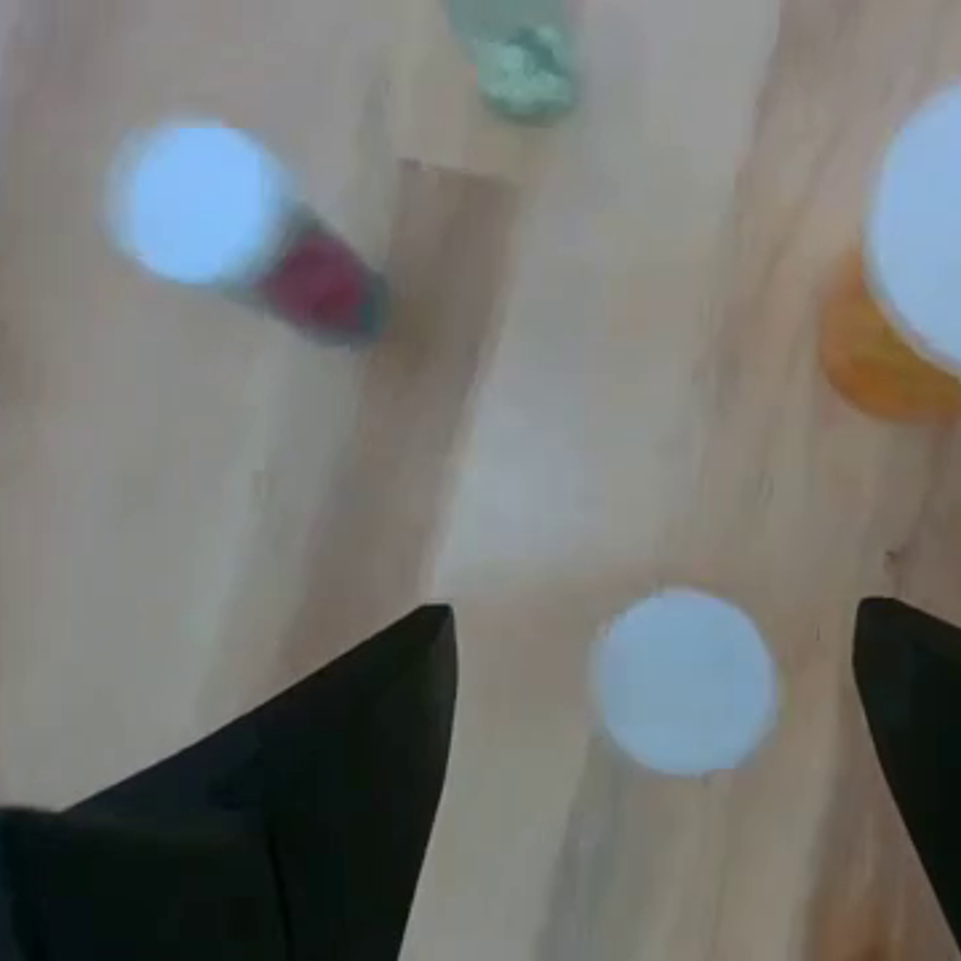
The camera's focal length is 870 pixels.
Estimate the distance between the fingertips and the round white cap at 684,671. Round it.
2 cm.
